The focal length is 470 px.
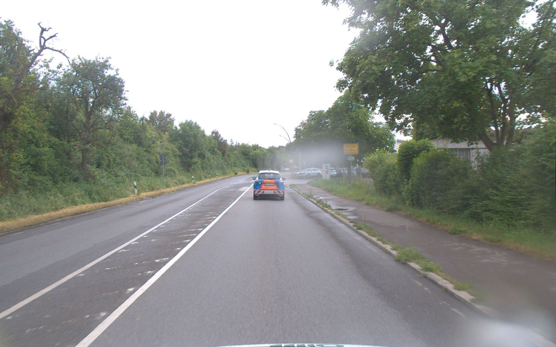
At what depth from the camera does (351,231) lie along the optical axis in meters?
12.3

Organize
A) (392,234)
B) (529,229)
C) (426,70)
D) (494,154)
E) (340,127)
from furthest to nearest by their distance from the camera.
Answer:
(340,127), (426,70), (494,154), (392,234), (529,229)

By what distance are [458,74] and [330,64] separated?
464cm

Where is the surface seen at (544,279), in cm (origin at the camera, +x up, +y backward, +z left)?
(-141, -634, -355)

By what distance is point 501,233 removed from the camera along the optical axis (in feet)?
33.8

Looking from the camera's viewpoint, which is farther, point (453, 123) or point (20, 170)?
point (20, 170)

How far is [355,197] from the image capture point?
2405 cm

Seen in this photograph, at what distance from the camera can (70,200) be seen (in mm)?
22604

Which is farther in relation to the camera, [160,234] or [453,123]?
[453,123]

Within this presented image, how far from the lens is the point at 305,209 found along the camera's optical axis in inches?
754

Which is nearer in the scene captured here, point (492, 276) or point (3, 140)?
point (492, 276)

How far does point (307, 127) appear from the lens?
57.0 m

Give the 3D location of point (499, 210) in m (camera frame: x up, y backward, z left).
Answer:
(-0.99, -12.22, -5.68)

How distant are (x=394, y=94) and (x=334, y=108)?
40740 mm

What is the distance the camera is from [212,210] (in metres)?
18.3

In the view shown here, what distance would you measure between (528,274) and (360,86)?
8.40 m

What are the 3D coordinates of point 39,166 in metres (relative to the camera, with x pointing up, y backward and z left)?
(0.20, -23.06, 11.97)

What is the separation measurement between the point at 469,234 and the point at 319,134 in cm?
4367

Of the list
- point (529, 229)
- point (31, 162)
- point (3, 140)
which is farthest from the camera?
point (31, 162)

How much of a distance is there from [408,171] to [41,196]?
16.8 m

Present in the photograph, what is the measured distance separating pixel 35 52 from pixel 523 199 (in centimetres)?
1763

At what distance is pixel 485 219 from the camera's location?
1325 cm

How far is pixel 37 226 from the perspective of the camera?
14544 mm
